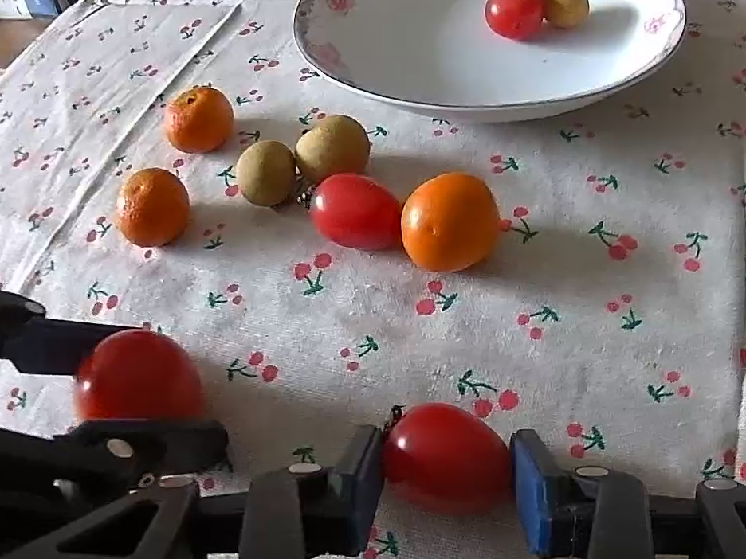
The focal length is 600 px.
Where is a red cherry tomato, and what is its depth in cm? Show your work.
Pixel: (445, 461)
Endpoints: (447, 404), (447, 514)
Apparent span = 514 - 404 = 110 px
True span ≈ 2.6 cm
Depth = focal length × true span / apparent span = 600 × 2.6 / 110 = 14.2 cm
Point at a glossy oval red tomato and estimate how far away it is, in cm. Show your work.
Pixel: (352, 209)
Endpoints: (355, 173), (355, 248)
Apparent span = 248 - 173 = 75 px
True span ≈ 2.6 cm
Depth = focal length × true span / apparent span = 600 × 2.6 / 75 = 20.8 cm
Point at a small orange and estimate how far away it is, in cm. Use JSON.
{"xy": [198, 116], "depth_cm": 23.7}
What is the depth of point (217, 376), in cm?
19.5
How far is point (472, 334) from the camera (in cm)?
19.6
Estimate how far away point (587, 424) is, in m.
0.176
